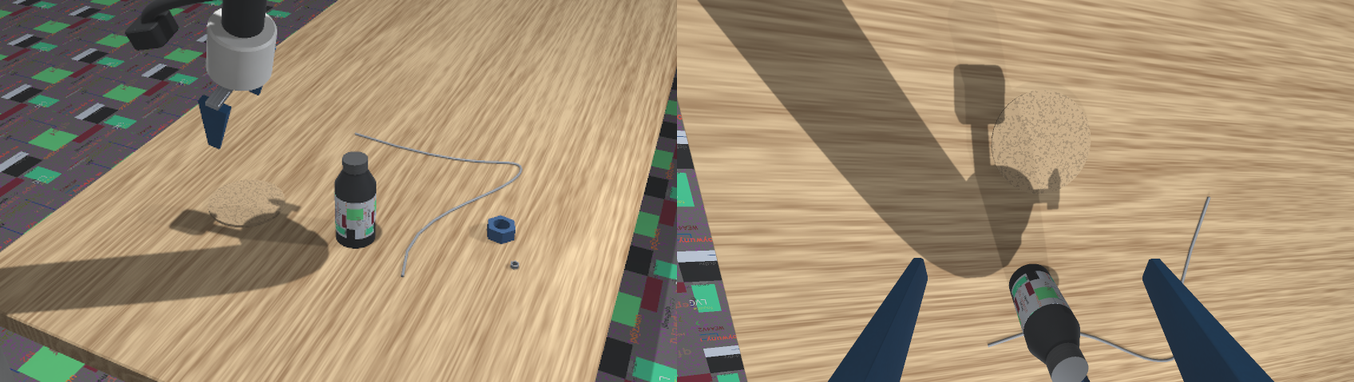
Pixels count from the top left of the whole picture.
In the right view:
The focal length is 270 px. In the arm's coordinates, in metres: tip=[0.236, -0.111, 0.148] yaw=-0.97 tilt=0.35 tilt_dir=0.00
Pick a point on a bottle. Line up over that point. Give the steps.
Bottle: pixel (1047, 323)
Where the gripper would land: (988, 178)
Gap right in the image: about 0.036 m
Gap up in the image: about -0.106 m
Image right, in the arm's axes = (cos(yaw), sin(yaw)) = (cos(-0.97), sin(-0.97)) = (0.565, -0.825)
Image up, in the arm's axes = (-sin(yaw), cos(yaw)) = (0.825, 0.565)
Move = gap right * image right + gap up * image up = 0.036 * (0.565, -0.825) + (-0.106) * (0.825, 0.565) = (-0.067, -0.090) m
New position = tip + move = (0.236, -0.111) + (-0.067, -0.090) = (0.169, -0.201) m
Length of the move = sqrt((-0.067)^2 + (-0.090)^2) = 0.112 m
Lined up already (within 0.02 m)? 0.112 >= 0.02, so no
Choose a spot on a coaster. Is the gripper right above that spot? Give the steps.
Coaster: pixel (1041, 141)
Where the gripper would land: (988, 178)
Gap right in the image: about 0.052 m
Gap up in the image: about 0.035 m
Image right, in the arm's axes = (cos(yaw), sin(yaw)) = (cos(-0.97), sin(-0.97)) = (0.565, -0.825)
Image up, in the arm's axes = (-sin(yaw), cos(yaw)) = (0.825, 0.565)
Move = gap right * image right + gap up * image up = 0.052 * (0.565, -0.825) + 0.035 * (0.825, 0.565) = (0.058, -0.023) m
New position = tip + move = (0.236, -0.111) + (0.058, -0.023) = (0.294, -0.134) m
Length of the move = sqrt(0.058^2 + (-0.023)^2) = 0.062 m
Lined up (within 0.02 m)? 0.062 >= 0.02, so no
